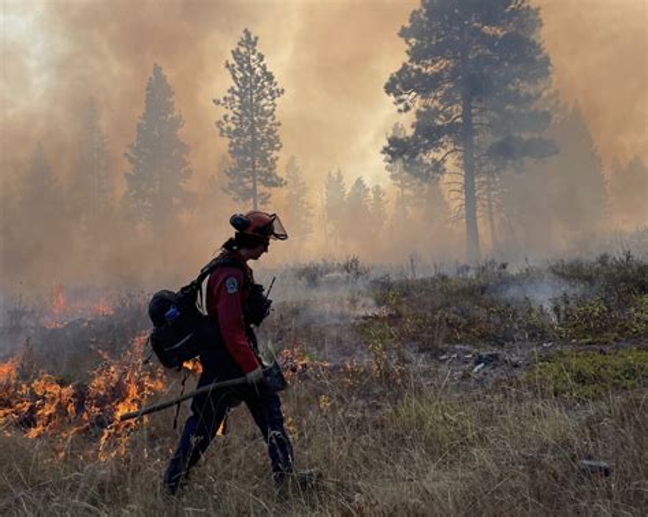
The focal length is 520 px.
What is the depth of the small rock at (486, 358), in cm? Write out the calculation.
Endpoints: (474, 361), (499, 357)
Actual size ≈ 34.7 cm
Apparent size = √((499 - 474)² + (361 - 357)²) = 25 px
Depth = focal length × actual size / apparent size = 520 × 34.7 / 25 = 721.8 cm
